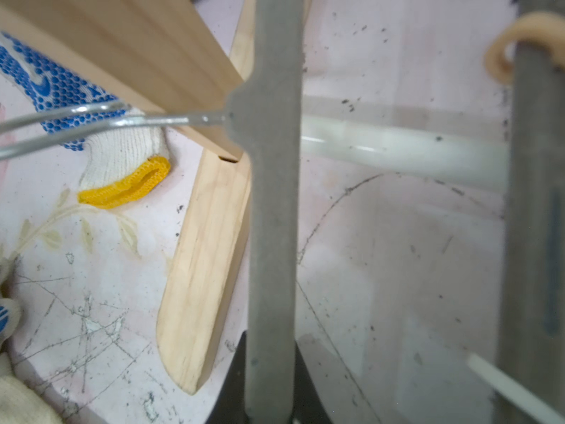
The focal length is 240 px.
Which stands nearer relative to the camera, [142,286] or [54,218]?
[142,286]

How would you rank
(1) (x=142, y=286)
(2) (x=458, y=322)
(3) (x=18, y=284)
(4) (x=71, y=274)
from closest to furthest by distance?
(2) (x=458, y=322)
(1) (x=142, y=286)
(4) (x=71, y=274)
(3) (x=18, y=284)

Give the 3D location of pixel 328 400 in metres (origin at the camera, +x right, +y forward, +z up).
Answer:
(0.017, 0.096, -0.069)

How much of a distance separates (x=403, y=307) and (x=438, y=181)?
0.044 metres

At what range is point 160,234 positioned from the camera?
13.3cm

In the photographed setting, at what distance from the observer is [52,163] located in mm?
179

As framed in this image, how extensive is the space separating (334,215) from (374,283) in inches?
1.12

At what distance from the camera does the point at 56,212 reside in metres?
0.171

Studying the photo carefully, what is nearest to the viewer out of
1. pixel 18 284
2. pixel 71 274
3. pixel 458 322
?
pixel 458 322

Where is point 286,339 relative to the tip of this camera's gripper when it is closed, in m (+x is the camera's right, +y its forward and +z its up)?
(0.008, -0.040, 0.021)

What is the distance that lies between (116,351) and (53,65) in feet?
0.536

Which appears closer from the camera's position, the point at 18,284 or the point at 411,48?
the point at 411,48

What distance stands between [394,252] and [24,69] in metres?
0.219

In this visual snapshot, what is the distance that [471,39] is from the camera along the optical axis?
3.60 inches

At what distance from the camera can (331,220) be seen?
10.1cm

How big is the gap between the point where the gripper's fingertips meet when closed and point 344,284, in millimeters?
39

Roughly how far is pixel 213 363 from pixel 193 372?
11 millimetres

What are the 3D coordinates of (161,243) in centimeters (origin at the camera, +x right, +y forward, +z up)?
(-7.1, 13.2, -1.7)

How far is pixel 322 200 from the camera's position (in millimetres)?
103

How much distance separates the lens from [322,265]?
0.332ft

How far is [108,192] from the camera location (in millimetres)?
133

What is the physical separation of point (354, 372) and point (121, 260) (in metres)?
0.140

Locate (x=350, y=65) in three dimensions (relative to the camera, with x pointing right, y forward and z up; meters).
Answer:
(0.029, 0.105, 0.060)

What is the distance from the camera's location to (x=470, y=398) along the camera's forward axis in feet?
0.268

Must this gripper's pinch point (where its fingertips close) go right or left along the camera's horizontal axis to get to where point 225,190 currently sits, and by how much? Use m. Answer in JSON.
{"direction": "left", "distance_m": 0.019}

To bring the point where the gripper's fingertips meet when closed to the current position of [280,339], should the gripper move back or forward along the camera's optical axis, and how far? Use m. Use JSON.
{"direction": "back", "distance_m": 0.040}

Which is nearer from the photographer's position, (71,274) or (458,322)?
(458,322)
